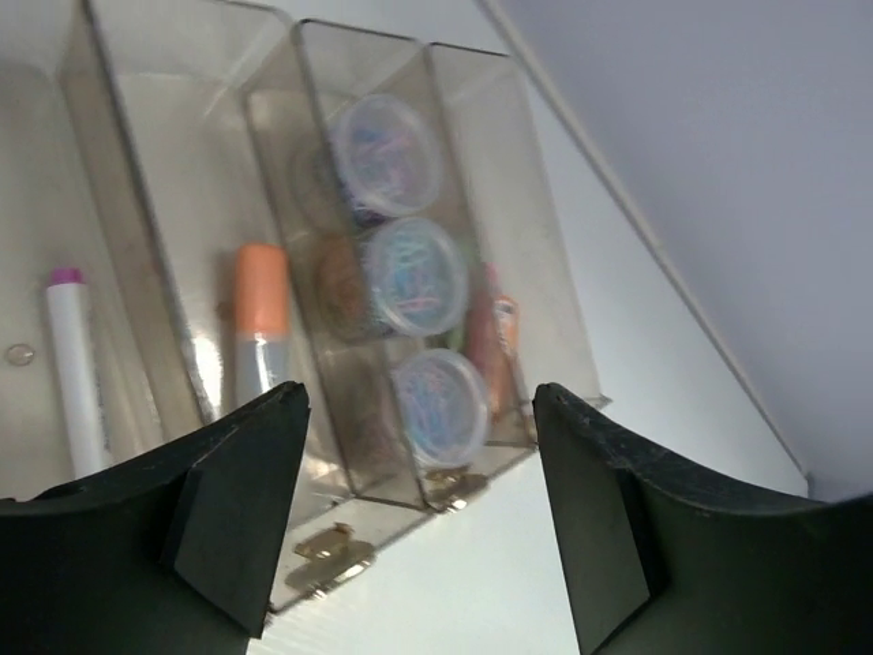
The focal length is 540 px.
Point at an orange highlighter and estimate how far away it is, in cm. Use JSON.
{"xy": [262, 262], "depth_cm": 24.6}
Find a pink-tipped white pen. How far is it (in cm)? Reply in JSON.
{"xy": [68, 292], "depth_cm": 19.7}
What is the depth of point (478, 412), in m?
0.278
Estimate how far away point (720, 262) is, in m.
0.577
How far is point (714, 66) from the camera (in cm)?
42.0
